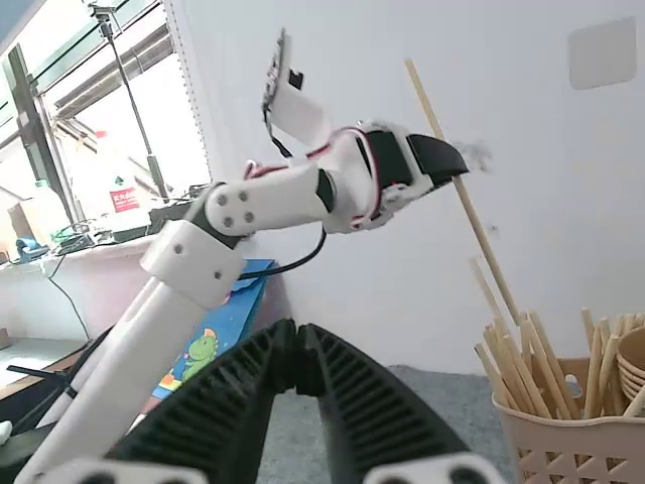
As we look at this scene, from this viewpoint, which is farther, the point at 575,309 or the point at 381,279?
the point at 381,279

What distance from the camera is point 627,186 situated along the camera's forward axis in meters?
0.458

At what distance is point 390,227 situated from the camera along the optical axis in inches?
24.89

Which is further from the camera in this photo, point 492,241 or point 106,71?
point 106,71

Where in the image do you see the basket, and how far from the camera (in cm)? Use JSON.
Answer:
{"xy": [574, 444], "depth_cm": 26.0}

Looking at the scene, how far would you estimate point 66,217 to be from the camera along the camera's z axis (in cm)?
136.7

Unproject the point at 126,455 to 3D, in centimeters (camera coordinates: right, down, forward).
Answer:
(-3.5, 3.7, 7.8)

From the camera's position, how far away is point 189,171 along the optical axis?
1047mm

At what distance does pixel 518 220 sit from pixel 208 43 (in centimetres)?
54.0

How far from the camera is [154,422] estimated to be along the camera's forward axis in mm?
86

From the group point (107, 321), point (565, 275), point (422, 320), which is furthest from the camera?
point (107, 321)

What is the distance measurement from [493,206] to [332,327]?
0.334m

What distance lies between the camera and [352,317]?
2.349 ft

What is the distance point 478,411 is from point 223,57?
0.621 m

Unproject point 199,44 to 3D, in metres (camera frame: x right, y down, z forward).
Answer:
(-0.214, -0.318, 0.734)

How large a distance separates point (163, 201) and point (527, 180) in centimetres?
85.8

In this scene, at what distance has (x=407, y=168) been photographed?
0.245 meters

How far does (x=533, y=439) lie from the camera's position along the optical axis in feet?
0.891
